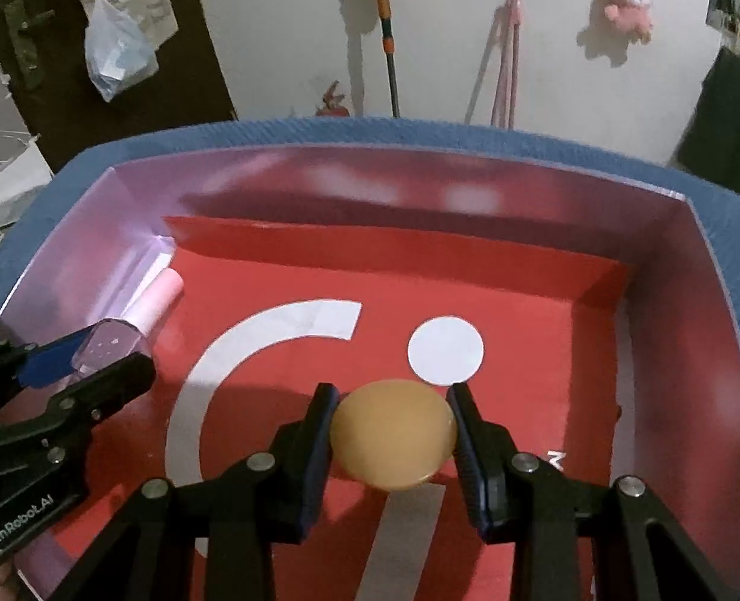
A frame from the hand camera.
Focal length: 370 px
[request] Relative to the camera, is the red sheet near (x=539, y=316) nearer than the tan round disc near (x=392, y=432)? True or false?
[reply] false
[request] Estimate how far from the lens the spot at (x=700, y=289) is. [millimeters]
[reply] 88 mm or so.
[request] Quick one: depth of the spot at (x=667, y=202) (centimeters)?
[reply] It's about 10.5 cm away.
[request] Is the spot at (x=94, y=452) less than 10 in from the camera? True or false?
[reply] true
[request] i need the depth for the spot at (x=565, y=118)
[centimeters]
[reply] Roughly 105.6 cm.
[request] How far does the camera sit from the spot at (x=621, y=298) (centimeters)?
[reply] Depth: 14.3 cm.
